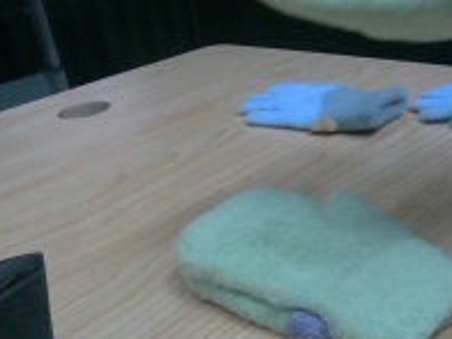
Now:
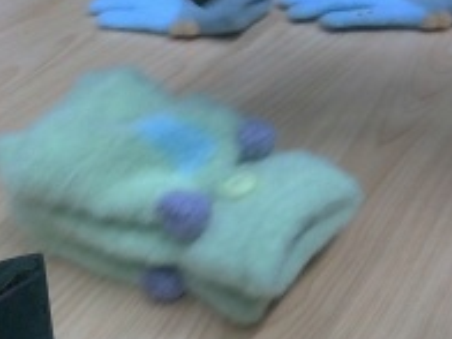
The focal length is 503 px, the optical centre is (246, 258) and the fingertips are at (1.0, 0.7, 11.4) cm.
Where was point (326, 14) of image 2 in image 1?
out of view
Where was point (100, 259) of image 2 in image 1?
[249, 304]
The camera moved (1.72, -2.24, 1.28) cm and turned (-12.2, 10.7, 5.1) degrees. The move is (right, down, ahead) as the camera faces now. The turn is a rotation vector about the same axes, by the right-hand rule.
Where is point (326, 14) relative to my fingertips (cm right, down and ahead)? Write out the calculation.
Same point in image 1: out of view, so can't triangulate
Depth by eye ≈ 31.5 cm
Right of the camera = (x - centre x) × depth / focal length = (326 - 246) × 31.5 / 503 = 5.0 cm
Down from the camera = (y - centre y) × depth / focal length = (14 - 258) × 31.5 / 503 = -15.3 cm
From the fingertips = (right, down, depth) - fingertips = (5.0, -15.3, 31.5) - (1.0, 0.7, 11.4) = (4.0, -16.0, 20.1) cm
Between the fingers? no
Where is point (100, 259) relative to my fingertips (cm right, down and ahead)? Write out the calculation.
Same point in image 1: (249, 304)
Lens distortion: small
With the camera's turn undone = (249, 304) rotated by (12.2, -10.7, -5.1) degrees = (153, 200)
Parallax in y = 200 - 259 = -59 px
Pixels from centre = 200 - 258 = -58 px
Depth = (focal length × move down - pixels from centre × move ahead) / parallax = (503 × (-2.24) - (-58) × 1.28) / (-59) = (-1126.72 - (-74.24)) / (-59) = -1052.48 / (-59) = 17.8 cm
Right of the camera = (x - centre x) × depth / focal length = (100 - 246) × 17.8 / 503 = -5.2 cm
Down from the camera = (y - centre y) × depth / focal length = (259 - 258) × 17.8 / 503 = 0.0 cm
From the fingertips = (right, down, depth) - fingertips = (-5.2, 0.0, 17.8) - (1.0, 0.7, 11.4) = (-6.2, -0.7, 6.4) cm
Between the fingers? no
